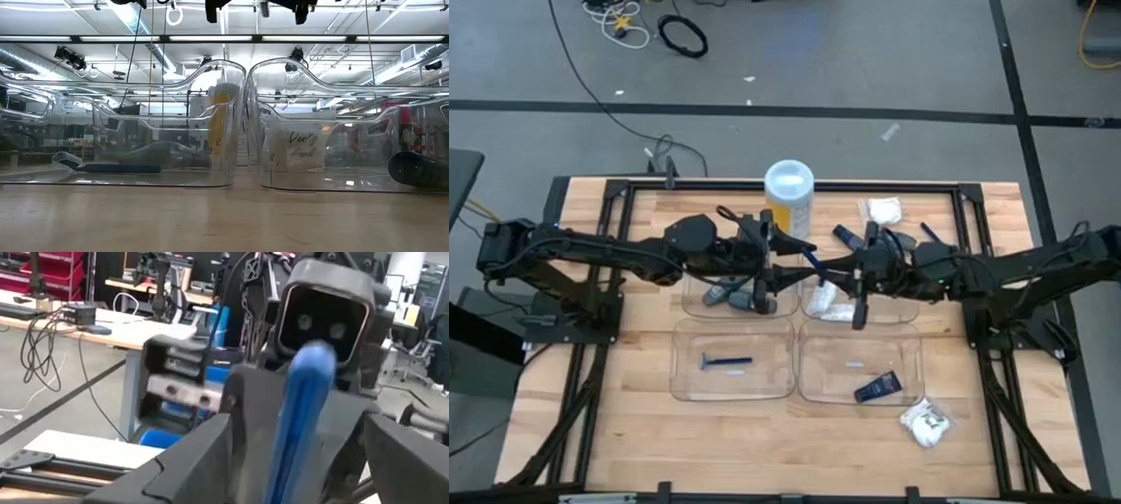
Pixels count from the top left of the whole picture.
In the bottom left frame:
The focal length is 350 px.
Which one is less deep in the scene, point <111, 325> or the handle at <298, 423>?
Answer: the handle at <298, 423>
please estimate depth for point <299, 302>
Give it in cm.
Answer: roughly 18.1 cm
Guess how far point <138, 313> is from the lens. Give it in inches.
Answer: roughly 107.2 in
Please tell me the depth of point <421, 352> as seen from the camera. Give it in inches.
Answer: roughly 179.2 in
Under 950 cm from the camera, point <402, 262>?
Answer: yes
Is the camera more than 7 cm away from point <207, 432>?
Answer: yes
